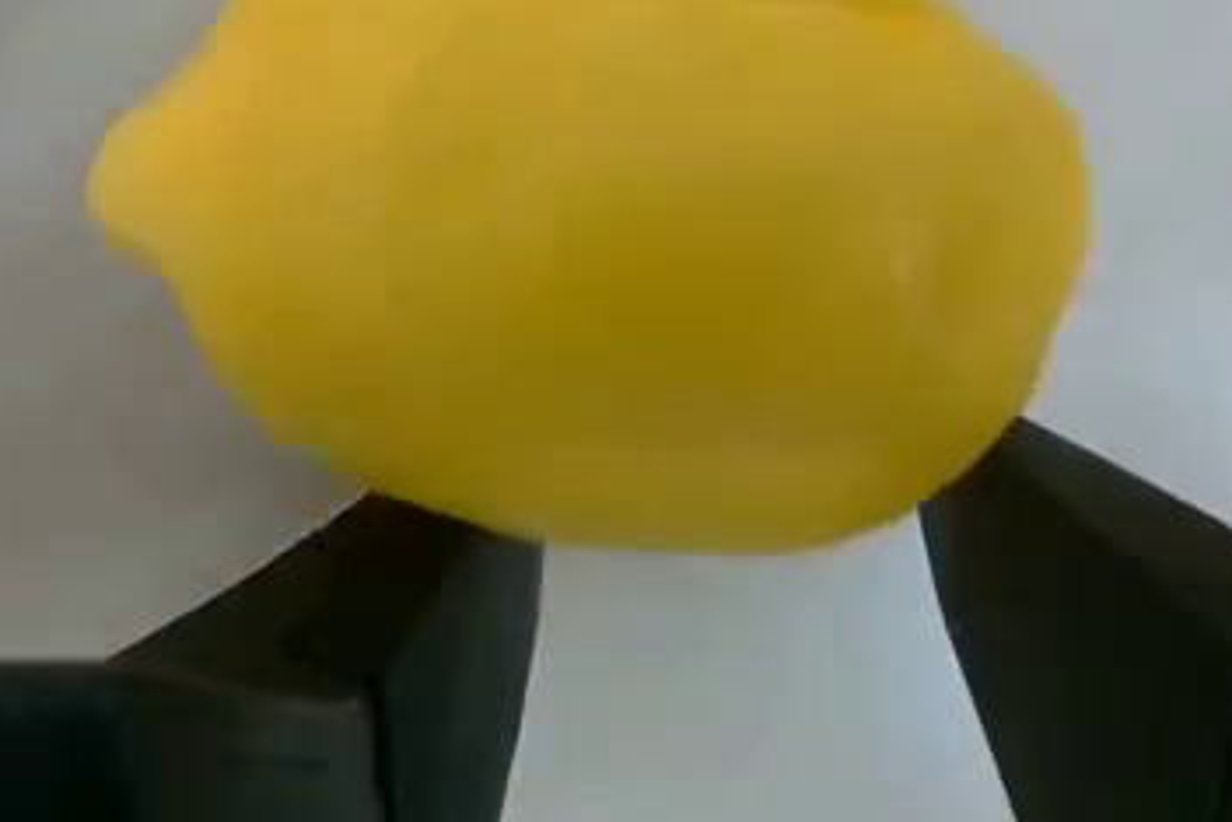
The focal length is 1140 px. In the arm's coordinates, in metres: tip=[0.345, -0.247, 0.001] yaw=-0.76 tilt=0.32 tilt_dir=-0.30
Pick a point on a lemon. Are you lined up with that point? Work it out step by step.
Lemon: at (610, 271)
Where the gripper would land: (724, 444)
Error right in the image ≈ -0.017 m
Error up in the image ≈ 0.024 m
Image right, in the arm's axes = (cos(yaw), sin(yaw)) = (cos(-0.76), sin(-0.76)) = (0.725, -0.689)
Image up, in the arm's axes = (-sin(yaw), cos(yaw)) = (0.689, 0.725)
Move = error right * image right + error up * image up = -0.017 * (0.725, -0.689) + 0.024 * (0.689, 0.725) = (0.004, 0.029) m
New position = tip + move = (0.345, -0.247) + (0.004, 0.029) = (0.349, -0.218) m
Distance to move = sqrt(0.004^2 + 0.029^2) = 0.029 m
Lined up (within 0.02 m)? 0.029 >= 0.02, so no
